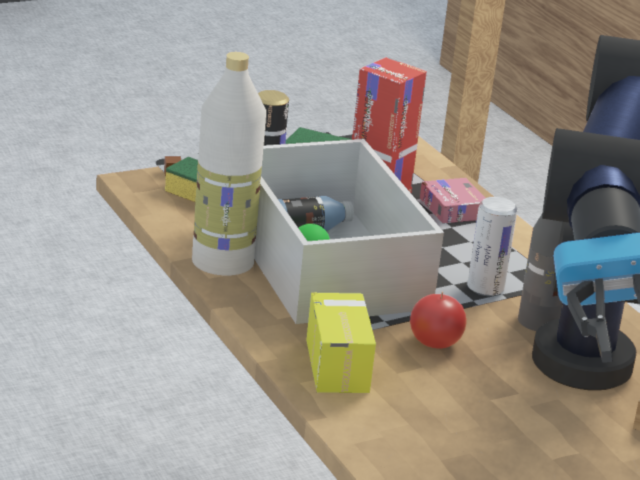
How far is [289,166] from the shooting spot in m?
2.463

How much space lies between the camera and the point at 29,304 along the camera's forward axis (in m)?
3.487

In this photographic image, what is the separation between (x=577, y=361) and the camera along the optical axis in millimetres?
2152

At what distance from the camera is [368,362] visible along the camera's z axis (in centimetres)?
208.3

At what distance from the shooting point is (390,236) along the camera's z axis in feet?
7.298

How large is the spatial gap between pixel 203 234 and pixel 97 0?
292.2 centimetres

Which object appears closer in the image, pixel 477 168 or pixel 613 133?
pixel 613 133

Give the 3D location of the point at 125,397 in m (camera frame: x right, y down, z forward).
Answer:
(-0.373, 0.302, 3.214)

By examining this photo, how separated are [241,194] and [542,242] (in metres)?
0.412

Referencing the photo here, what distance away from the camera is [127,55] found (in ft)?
15.543

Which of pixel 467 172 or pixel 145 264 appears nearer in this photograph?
pixel 145 264

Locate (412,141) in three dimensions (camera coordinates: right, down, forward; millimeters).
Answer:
(142, -151, 2566)

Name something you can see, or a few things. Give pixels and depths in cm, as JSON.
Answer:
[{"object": "bottle", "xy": [229, 172], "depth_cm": 226.4}, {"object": "box", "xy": [340, 343], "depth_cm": 206.6}]

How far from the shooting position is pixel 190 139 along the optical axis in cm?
427.8

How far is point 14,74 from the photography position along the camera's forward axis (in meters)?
4.545

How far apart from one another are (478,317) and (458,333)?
116mm

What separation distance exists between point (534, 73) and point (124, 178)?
2.104m

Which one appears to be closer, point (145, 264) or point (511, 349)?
point (511, 349)
